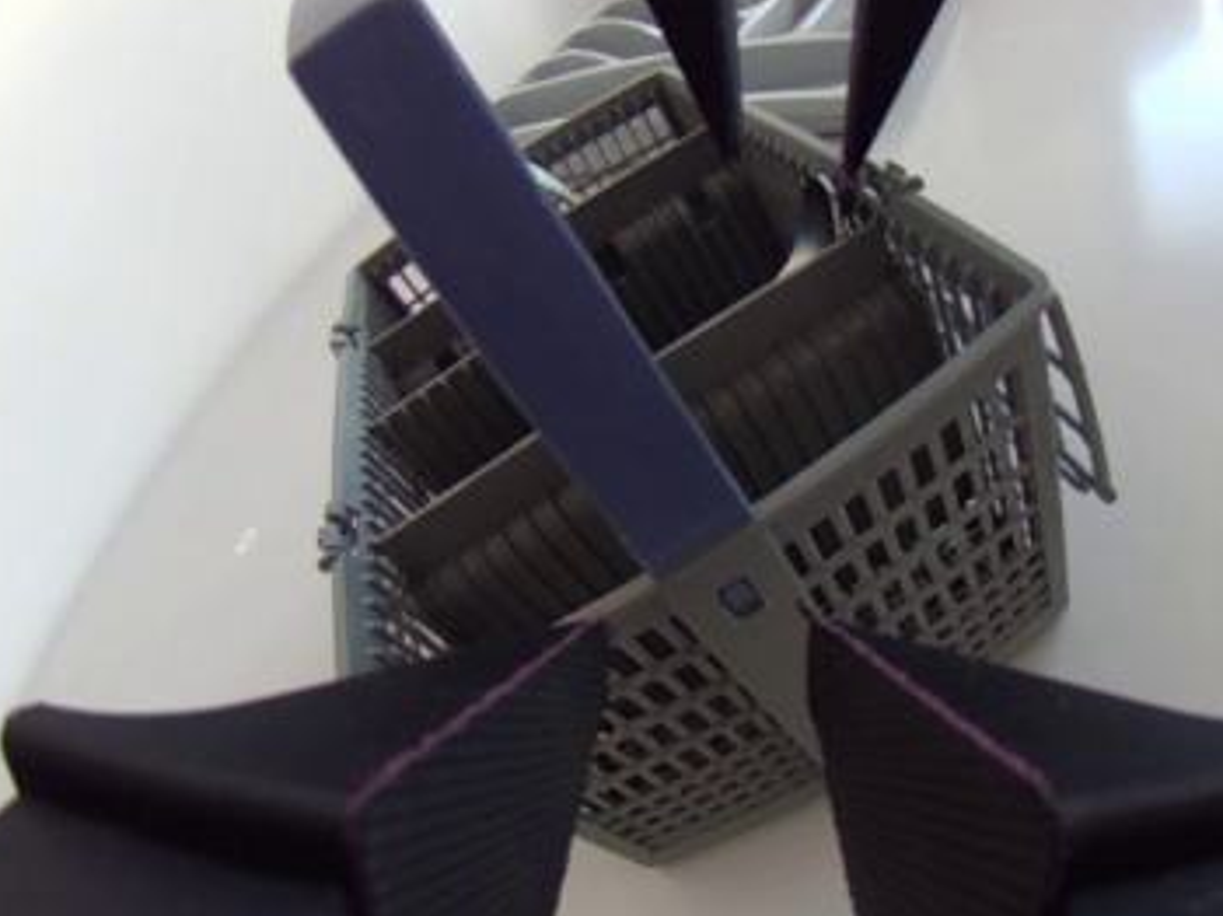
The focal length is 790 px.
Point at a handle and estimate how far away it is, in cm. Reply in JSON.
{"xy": [375, 68], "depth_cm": 6.8}
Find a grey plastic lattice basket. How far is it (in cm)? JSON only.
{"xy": [871, 368], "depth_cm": 18.2}
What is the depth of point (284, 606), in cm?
36.6
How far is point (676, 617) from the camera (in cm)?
12.6
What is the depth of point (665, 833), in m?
0.191
